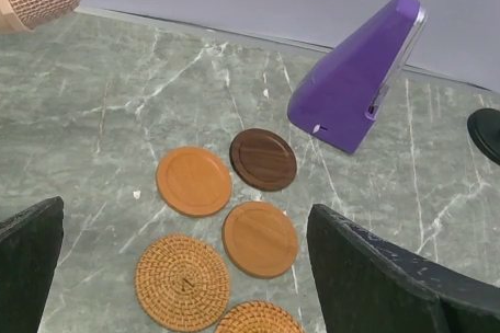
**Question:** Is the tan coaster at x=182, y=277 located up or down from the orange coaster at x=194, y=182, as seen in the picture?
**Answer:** Down.

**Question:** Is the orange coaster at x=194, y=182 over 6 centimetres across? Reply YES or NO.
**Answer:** YES.

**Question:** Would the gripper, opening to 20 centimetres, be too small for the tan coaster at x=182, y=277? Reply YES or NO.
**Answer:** NO.

